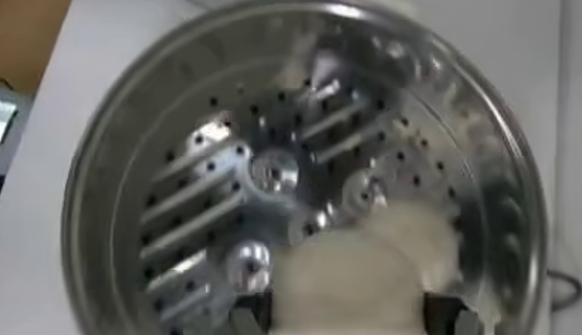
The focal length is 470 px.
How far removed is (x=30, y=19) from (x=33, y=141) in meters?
1.051

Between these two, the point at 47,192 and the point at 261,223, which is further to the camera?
the point at 47,192

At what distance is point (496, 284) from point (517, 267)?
0.076 ft

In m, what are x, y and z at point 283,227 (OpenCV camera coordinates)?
(-0.005, 0.046, 0.353)

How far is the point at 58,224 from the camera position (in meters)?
0.483

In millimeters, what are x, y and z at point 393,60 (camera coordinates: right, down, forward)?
(80, -82, 358)

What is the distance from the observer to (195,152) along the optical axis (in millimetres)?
364

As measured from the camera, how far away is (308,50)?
378 mm

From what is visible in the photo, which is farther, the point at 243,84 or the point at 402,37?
the point at 243,84

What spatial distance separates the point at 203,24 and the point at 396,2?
1.141 ft

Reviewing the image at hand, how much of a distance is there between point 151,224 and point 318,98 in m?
0.163

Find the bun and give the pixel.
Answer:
(352, 287)

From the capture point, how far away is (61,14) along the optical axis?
4.536 ft

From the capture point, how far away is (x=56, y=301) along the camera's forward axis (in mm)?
460

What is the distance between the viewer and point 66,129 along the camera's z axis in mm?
514

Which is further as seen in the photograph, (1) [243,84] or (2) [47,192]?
(2) [47,192]

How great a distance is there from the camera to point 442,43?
31.7cm

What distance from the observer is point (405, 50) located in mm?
341
